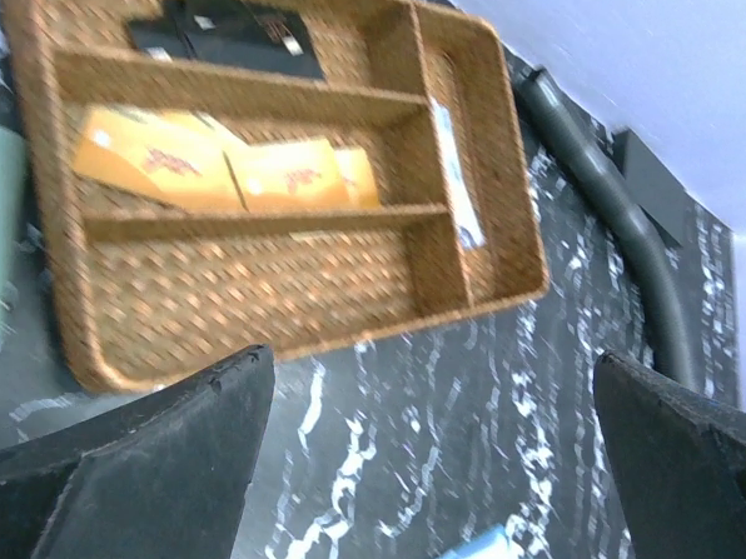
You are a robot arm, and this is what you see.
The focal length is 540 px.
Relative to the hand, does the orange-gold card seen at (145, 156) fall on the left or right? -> left
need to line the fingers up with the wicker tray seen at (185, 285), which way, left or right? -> left
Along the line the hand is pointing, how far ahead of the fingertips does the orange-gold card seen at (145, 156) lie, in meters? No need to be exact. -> 0.19
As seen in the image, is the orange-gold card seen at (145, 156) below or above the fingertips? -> above
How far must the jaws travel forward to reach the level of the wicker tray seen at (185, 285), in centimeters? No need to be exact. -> 14
